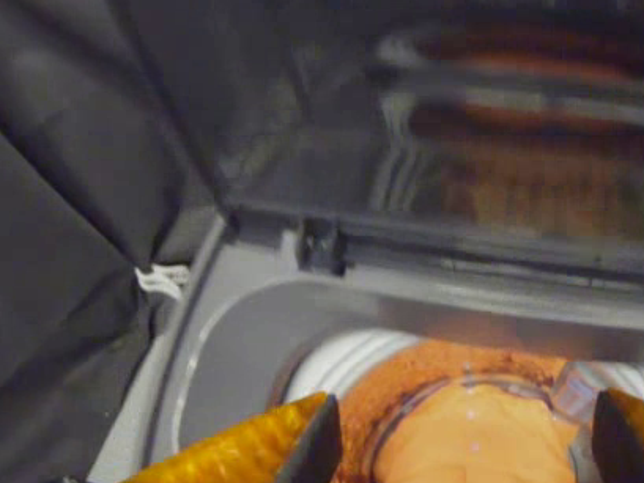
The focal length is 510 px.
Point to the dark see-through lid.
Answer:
(547, 57)

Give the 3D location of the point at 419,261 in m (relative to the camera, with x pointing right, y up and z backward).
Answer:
(0.051, -0.013, -0.265)

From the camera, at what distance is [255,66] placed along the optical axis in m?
0.189

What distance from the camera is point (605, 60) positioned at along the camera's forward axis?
0.126m

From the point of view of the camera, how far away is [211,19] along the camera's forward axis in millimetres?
175

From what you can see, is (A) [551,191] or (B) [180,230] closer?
(A) [551,191]

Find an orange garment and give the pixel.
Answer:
(479,482)

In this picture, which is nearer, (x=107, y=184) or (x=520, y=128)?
(x=520, y=128)

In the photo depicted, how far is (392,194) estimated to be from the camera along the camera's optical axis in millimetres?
231

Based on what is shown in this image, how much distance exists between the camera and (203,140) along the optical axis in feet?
0.818

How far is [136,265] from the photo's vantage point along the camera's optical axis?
113.1cm

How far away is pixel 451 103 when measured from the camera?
16.9 centimetres

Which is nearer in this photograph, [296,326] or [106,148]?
[296,326]

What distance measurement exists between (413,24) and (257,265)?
186 millimetres

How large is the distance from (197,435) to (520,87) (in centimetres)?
25.8

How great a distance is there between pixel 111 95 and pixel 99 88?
0.082ft

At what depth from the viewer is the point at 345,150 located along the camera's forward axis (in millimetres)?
215

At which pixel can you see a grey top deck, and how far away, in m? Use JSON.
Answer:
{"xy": [230, 323], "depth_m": 0.285}

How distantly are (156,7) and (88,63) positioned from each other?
0.650 m

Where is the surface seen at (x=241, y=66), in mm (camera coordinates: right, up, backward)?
(-36, 78, -192)
